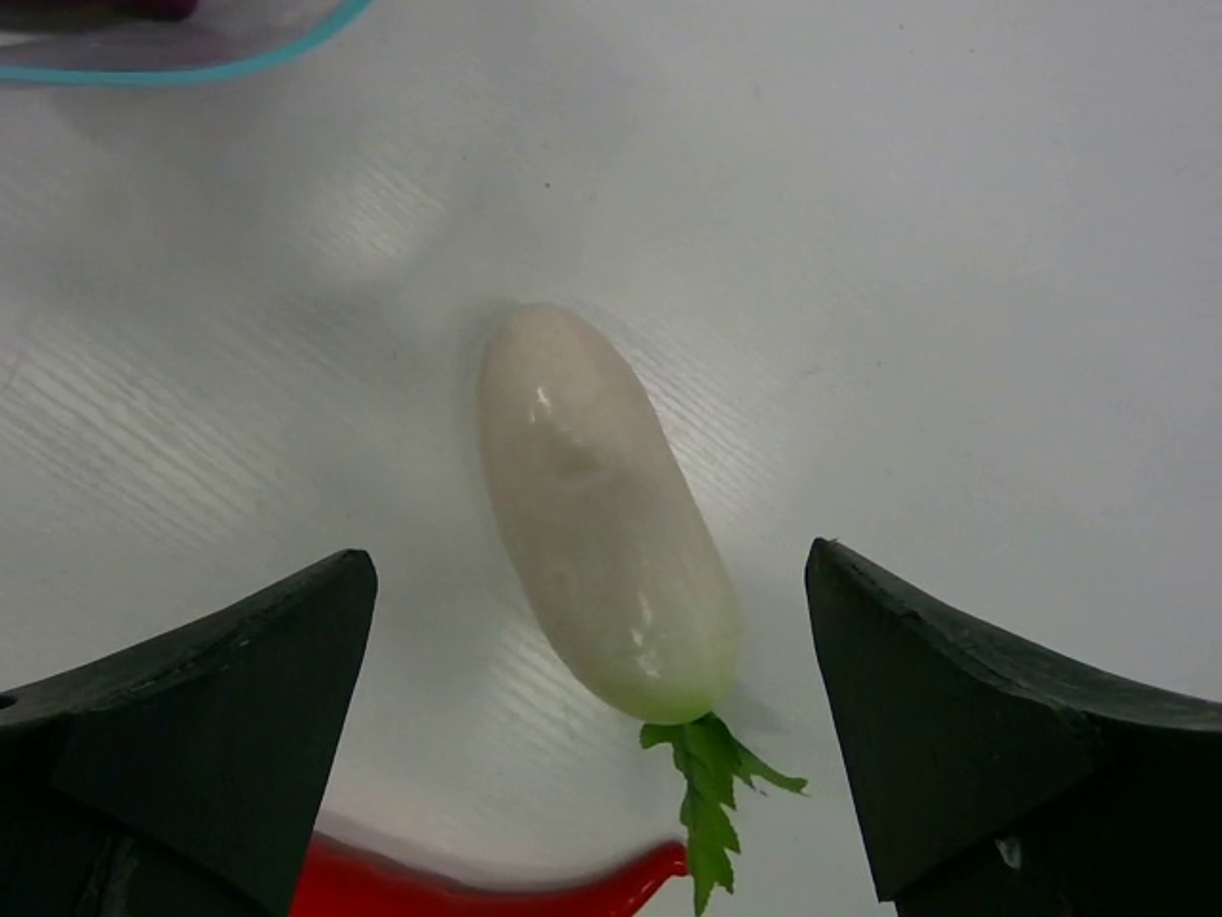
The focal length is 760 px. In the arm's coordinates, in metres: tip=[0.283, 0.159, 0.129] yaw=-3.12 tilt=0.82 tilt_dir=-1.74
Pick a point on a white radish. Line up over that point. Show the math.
White radish: pixel (602, 516)
Going straight down, the gripper lands at: (554, 520)
Error right in the image ≈ 0.013 m
Error up in the image ≈ 0.001 m
Image right, in the arm's axes = (cos(yaw), sin(yaw)) = (cos(-3.12), sin(-3.12)) = (-1.000, -0.022)
Image up, in the arm's axes = (-sin(yaw), cos(yaw)) = (0.022, -1.000)
Move = error right * image right + error up * image up = 0.013 * (-1.000, -0.022) + 0.001 * (0.022, -1.000) = (-0.013, -0.001) m
Goal = tip + move = (0.283, 0.159) + (-0.013, -0.001) = (0.270, 0.158) m
Length of the move = sqrt((-0.013)^2 + (-0.001)^2) = 0.013 m
Lined up already (within 0.02 m)? 0.013 < 0.02, so yes
